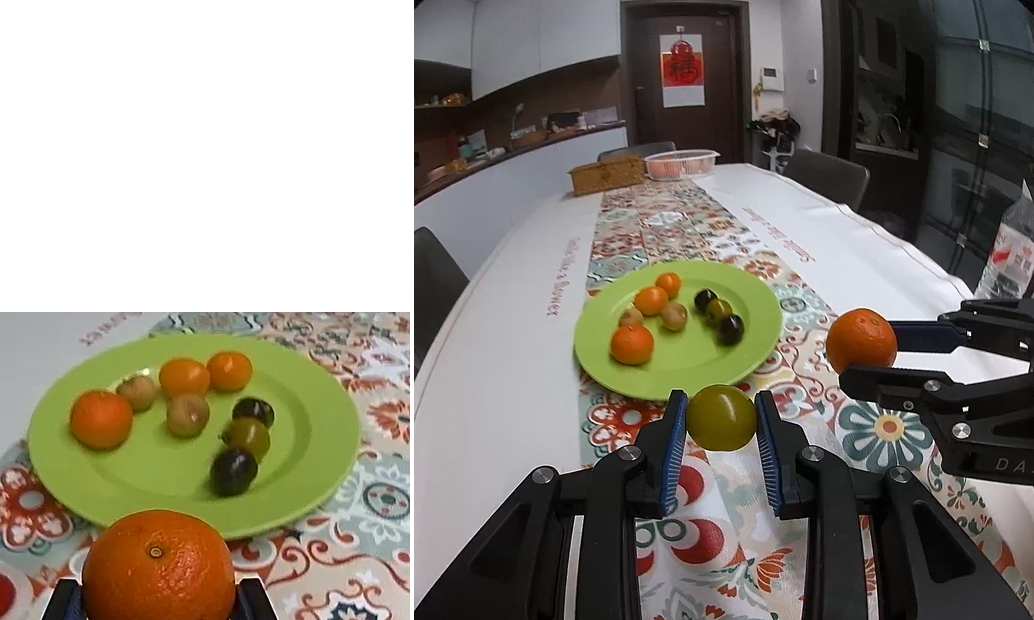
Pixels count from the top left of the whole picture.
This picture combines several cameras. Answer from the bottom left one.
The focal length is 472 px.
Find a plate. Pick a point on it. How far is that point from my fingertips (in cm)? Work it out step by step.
Where the fingertips would meet: pixel (162, 593), depth ≈ 12.9 cm
Plate: pixel (327, 426), depth ≈ 29.4 cm
Ahead = object depth - fingertip depth = 29.4 - 12.9 = 16.5 cm
Right of the fingertips ≈ 10.9 cm
Down from the fingertips ≈ -6.1 cm
Total distance = √(ahead² + right² + down²) = √(16.5² + 10.9² + (-6.1)²) = 20.7 cm
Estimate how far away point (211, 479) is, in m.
0.265
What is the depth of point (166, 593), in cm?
10.3
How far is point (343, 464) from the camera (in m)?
0.259
